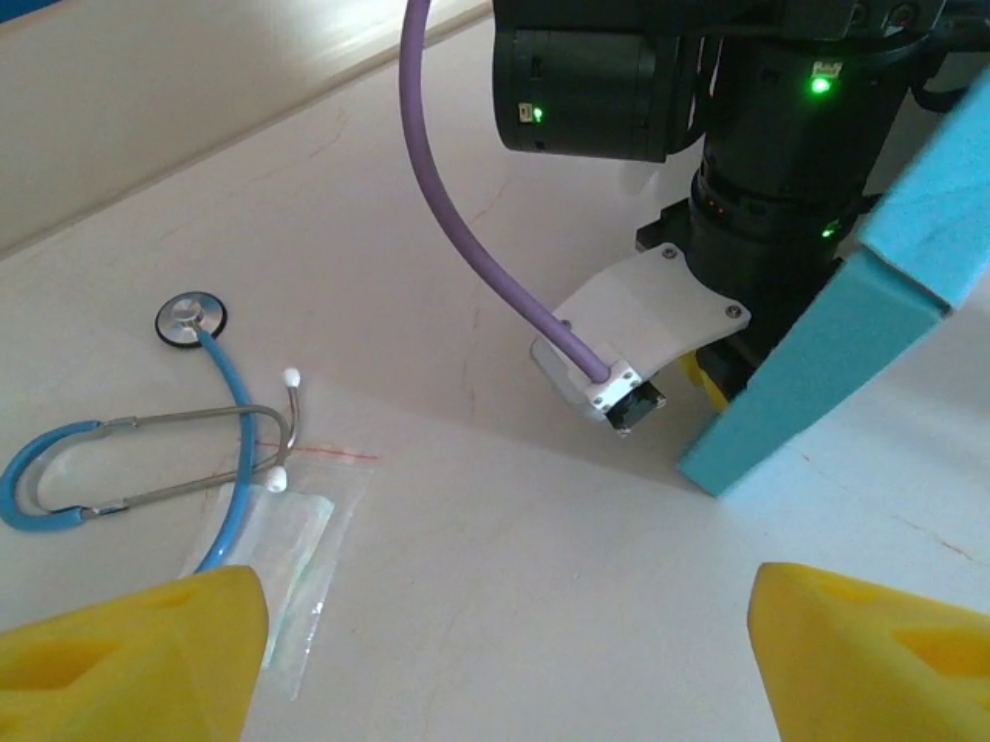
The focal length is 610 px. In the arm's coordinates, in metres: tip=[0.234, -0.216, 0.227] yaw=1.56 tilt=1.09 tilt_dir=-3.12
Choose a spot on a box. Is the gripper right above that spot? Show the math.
Box: at (836, 340)
Spot straight below the gripper: (540, 738)
Offset right in the image ≈ 0.099 m
Offset up in the image ≈ 0.089 m
Image right, in the arm's axes = (cos(yaw), sin(yaw)) = (cos(1.56), sin(1.56)) = (0.011, 1.000)
Image up, in the arm's axes = (-sin(yaw), cos(yaw)) = (-1.000, 0.011)
Move = offset right * image right + offset up * image up = 0.099 * (0.011, 1.000) + 0.089 * (-1.000, 0.011) = (-0.088, 0.100) m
Goal = tip + move = (0.234, -0.216) + (-0.088, 0.100) = (0.146, -0.116) m
Distance to move = sqrt((-0.088)^2 + 0.100^2) = 0.133 m
Lined up (within 0.02 m)? 0.133 >= 0.02, so no
